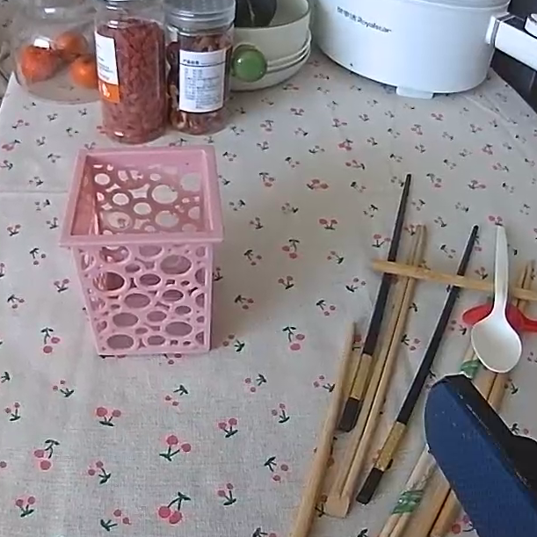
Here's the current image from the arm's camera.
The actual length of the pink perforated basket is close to 5 inches.
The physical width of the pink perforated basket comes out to 3 inches.
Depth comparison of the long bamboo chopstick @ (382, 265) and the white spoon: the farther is the long bamboo chopstick.
